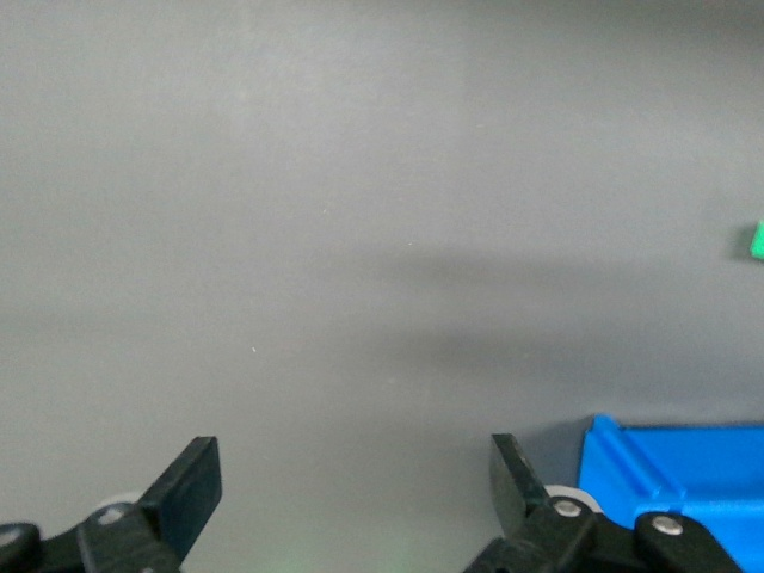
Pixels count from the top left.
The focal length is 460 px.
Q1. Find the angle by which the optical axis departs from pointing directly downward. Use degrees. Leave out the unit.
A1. 15

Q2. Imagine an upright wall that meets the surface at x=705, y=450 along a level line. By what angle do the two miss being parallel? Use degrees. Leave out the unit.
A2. 3

